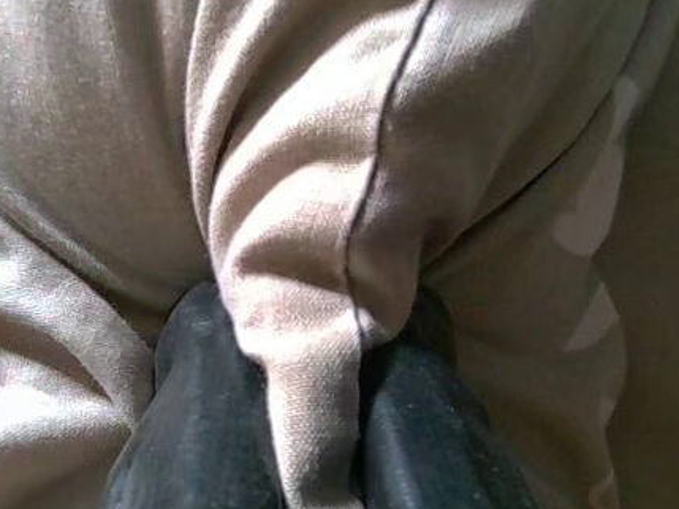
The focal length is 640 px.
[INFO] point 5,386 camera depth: 0.082 m
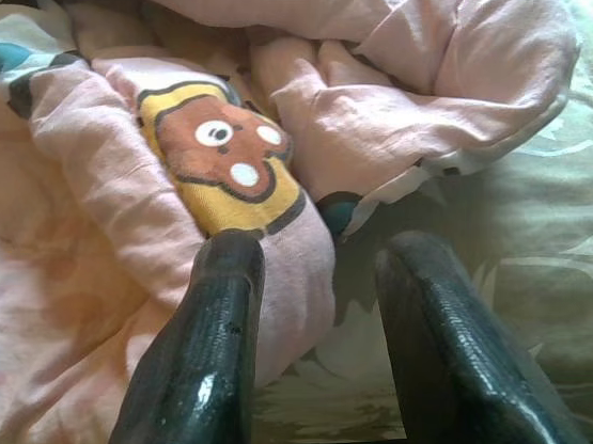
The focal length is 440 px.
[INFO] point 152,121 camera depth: 0.146 m
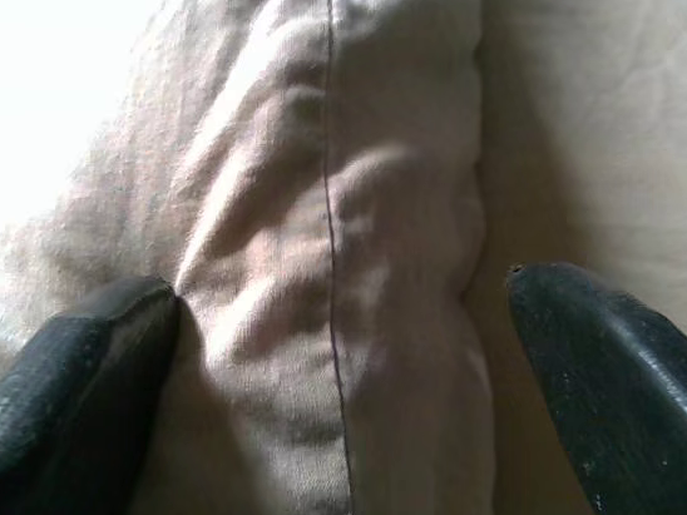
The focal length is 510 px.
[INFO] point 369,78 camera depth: 0.119 m
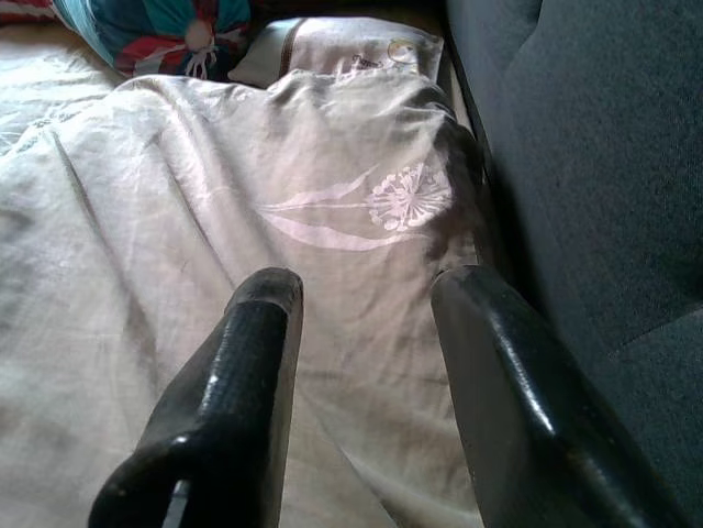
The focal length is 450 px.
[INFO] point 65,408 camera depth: 0.211 m
